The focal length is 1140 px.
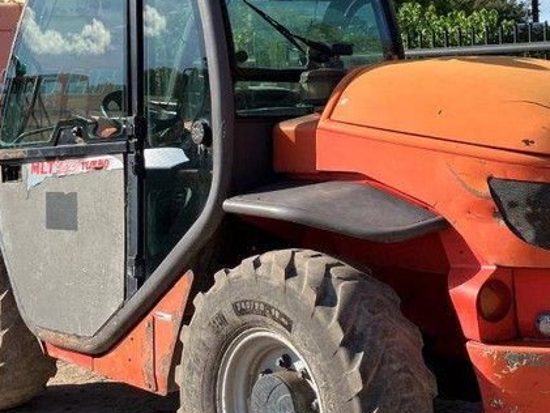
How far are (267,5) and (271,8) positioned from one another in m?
0.02

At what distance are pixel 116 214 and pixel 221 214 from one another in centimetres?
58

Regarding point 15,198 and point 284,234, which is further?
point 15,198

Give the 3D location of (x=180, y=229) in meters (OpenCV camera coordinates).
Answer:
(-0.34, 0.08, 4.18)

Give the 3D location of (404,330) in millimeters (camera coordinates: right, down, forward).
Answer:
(399, 380, 3492)

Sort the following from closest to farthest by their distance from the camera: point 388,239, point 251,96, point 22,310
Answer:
point 388,239
point 251,96
point 22,310

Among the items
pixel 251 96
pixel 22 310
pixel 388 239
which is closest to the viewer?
pixel 388 239

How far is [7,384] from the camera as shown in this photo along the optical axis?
17.5 feet

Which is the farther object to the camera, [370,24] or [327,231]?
[370,24]

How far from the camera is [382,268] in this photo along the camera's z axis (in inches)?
166

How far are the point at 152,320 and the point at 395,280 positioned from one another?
3.03 ft

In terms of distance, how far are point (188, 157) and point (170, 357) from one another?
0.73 metres

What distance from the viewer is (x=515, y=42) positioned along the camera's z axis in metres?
9.90

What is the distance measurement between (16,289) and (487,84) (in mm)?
2412

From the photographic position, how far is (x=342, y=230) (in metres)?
3.49

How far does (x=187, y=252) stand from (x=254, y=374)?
0.50m

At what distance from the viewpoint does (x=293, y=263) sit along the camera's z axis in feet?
11.9

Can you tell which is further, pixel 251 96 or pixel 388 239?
pixel 251 96

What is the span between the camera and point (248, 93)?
4161 mm

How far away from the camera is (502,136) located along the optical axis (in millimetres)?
3487

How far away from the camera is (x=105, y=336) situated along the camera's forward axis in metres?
4.48

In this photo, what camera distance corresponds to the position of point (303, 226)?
4100 mm

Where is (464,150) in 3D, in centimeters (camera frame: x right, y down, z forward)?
(60, -17, 354)
